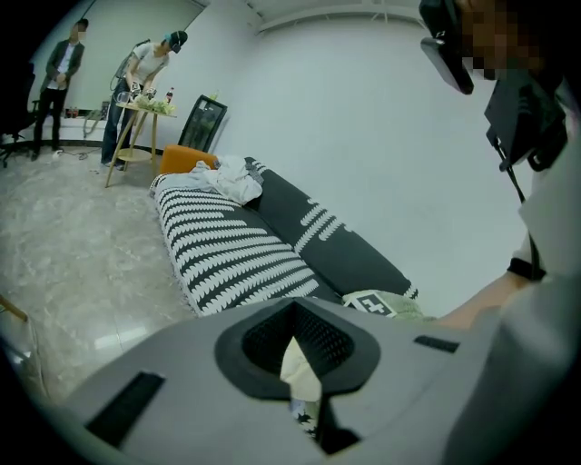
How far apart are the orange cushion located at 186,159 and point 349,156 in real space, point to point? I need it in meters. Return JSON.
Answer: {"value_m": 0.932}
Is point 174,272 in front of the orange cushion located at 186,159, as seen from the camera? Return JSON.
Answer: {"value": true}
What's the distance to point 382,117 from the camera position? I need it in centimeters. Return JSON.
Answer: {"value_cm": 51.0}
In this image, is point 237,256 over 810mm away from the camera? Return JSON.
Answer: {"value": false}
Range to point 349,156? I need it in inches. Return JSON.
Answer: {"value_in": 25.2}
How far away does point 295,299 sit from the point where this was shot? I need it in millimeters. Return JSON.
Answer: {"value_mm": 99}
